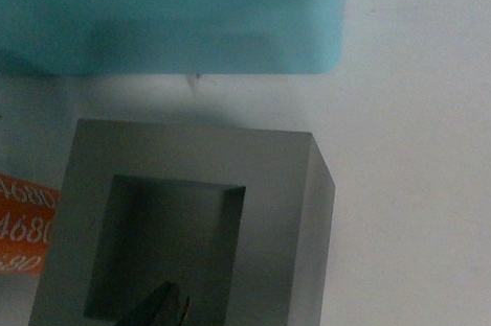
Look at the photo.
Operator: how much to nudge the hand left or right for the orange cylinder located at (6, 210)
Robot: left 13.1 centimetres
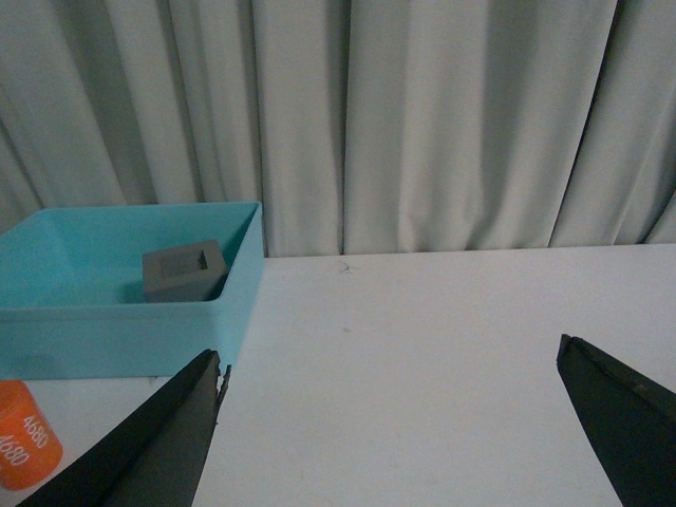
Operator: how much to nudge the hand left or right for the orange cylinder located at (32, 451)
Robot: left 25.5 centimetres
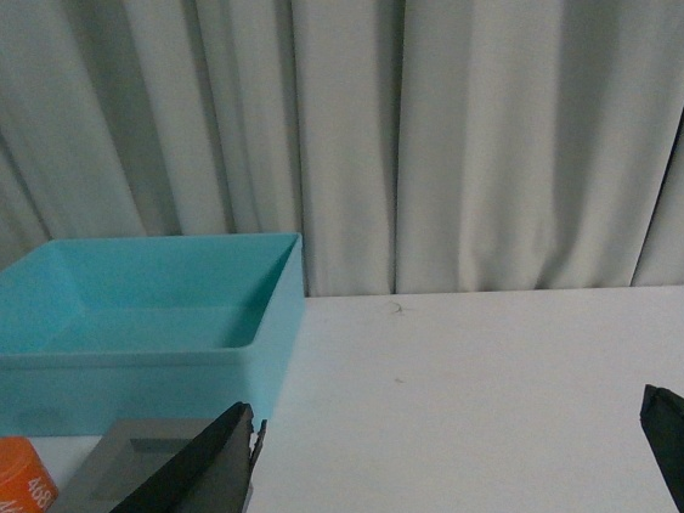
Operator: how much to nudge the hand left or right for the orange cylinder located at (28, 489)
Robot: left 25.4 centimetres
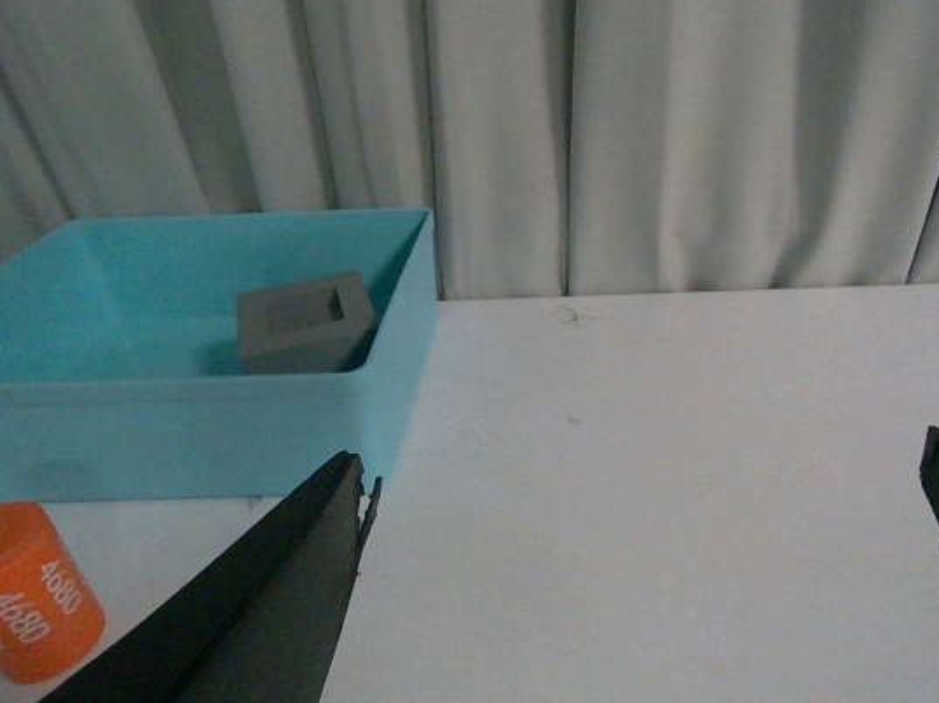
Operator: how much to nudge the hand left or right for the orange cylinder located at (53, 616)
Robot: left 25.5 centimetres
